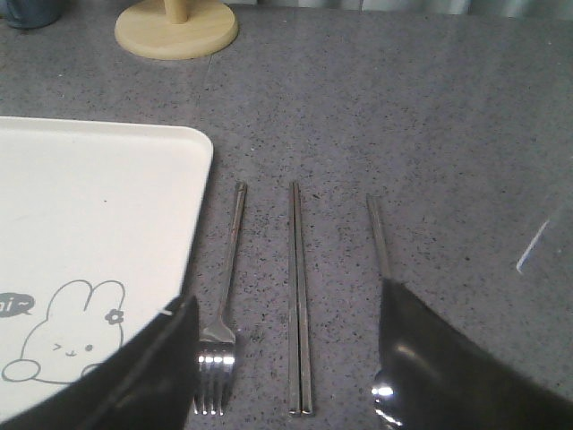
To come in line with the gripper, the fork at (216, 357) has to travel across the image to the right.
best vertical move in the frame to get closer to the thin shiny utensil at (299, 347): down
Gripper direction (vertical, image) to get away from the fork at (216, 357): up.
